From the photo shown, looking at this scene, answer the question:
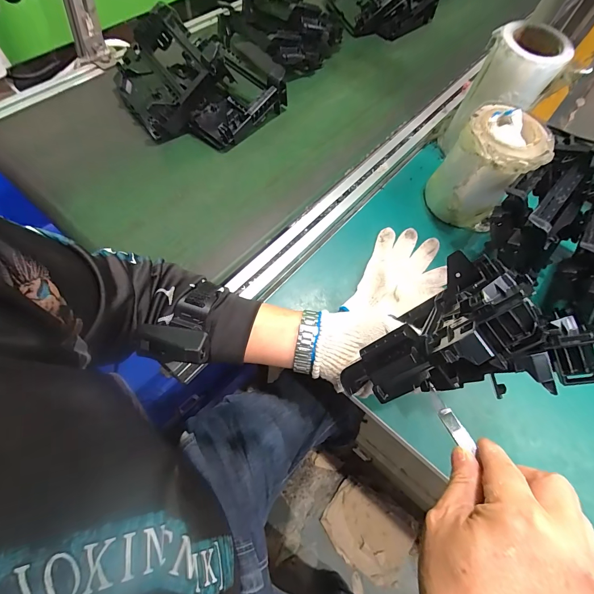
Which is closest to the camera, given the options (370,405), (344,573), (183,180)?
(370,405)

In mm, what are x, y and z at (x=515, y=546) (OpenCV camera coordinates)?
(108, 123, 157)

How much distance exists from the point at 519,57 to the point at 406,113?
200mm

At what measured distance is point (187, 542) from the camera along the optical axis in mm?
255

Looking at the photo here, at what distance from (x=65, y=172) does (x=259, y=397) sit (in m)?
0.52

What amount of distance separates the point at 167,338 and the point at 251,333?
0.09 meters

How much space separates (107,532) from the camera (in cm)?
19.7

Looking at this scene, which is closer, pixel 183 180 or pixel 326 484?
pixel 183 180

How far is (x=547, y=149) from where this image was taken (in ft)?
1.42

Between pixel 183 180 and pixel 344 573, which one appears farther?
pixel 344 573

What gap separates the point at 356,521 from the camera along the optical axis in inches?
42.96

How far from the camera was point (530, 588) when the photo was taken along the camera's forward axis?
0.15 m

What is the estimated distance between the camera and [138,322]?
1.046 feet

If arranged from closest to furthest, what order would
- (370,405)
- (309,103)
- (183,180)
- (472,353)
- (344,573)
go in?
1. (472,353)
2. (370,405)
3. (183,180)
4. (309,103)
5. (344,573)

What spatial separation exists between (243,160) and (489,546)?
1.871 feet

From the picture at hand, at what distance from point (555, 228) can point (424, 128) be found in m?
0.31

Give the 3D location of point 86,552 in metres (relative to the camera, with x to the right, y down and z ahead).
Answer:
(-0.122, 0.148, 0.185)

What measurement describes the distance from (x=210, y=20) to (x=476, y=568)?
1.03 metres

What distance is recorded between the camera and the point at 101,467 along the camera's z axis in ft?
0.67

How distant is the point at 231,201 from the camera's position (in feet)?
1.69

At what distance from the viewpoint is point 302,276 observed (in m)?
0.52

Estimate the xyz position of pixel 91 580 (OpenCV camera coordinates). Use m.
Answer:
(-0.117, 0.162, 0.182)
